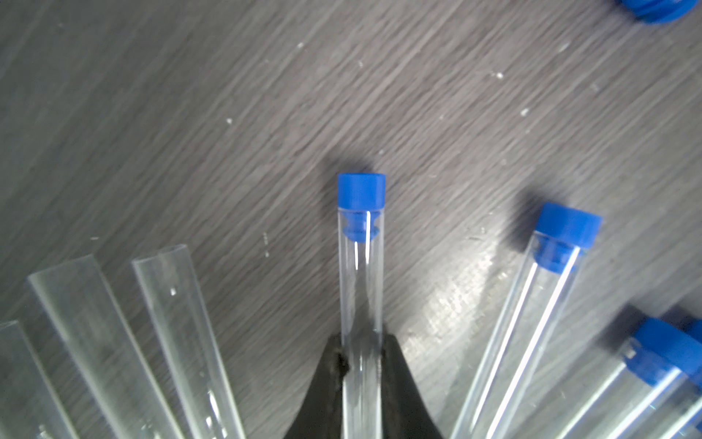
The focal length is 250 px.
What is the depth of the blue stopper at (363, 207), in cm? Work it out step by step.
Real size ≈ 1.4 cm
Edge pixels: (339, 207), (383, 207)
Size in the image = 383 − 339 = 44 px
Depth = focal length × real size / size in the image = 250 × 1.4 / 44 = 8.0 cm
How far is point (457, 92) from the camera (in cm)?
8.1
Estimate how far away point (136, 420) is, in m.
0.10
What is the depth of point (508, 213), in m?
0.09
